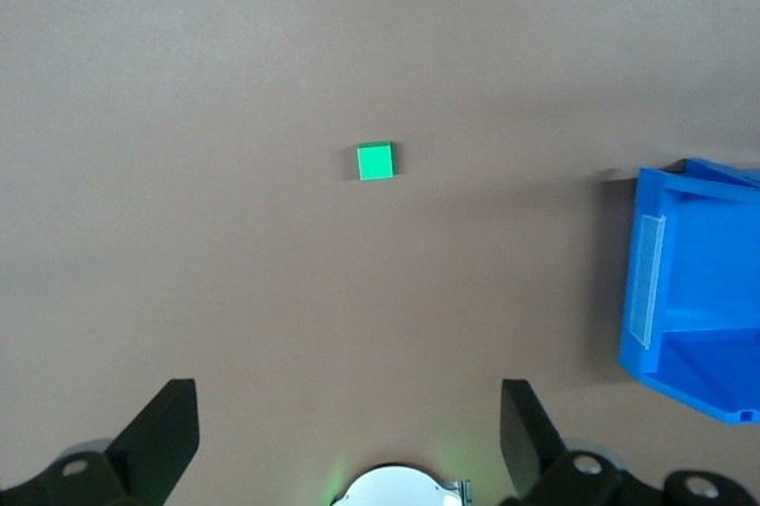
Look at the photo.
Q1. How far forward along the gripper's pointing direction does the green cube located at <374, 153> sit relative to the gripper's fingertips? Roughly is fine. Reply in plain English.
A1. 38 cm.

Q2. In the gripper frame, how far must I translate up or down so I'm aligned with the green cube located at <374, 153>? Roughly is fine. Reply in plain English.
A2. Offset is 10 cm up.

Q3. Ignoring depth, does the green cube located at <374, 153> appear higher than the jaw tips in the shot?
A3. Yes.

